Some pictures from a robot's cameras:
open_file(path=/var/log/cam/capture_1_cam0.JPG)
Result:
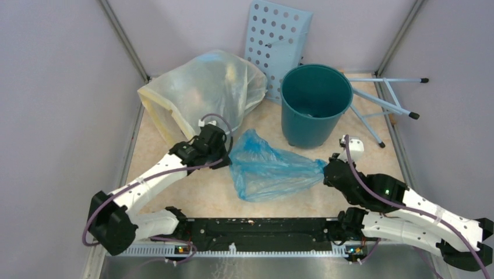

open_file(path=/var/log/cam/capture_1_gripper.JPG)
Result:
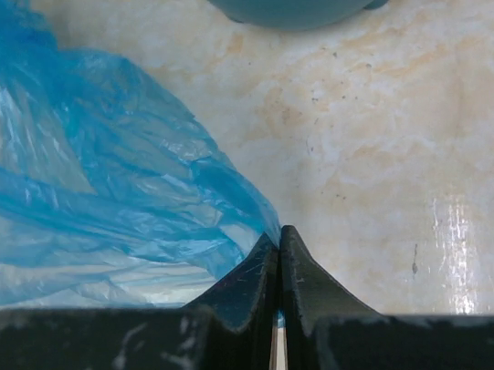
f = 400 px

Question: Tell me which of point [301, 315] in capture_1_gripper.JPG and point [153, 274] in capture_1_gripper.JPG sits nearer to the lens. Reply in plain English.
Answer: Point [301, 315] in capture_1_gripper.JPG sits closer.

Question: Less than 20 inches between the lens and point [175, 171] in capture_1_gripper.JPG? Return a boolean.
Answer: True

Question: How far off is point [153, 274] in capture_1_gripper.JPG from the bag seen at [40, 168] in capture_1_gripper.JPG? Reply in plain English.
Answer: It comes to 5 inches.

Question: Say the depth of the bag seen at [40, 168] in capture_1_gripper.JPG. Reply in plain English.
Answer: About 12 inches from the camera.

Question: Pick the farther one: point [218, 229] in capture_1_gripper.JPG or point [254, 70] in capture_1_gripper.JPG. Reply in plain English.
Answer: Probably point [254, 70] in capture_1_gripper.JPG.

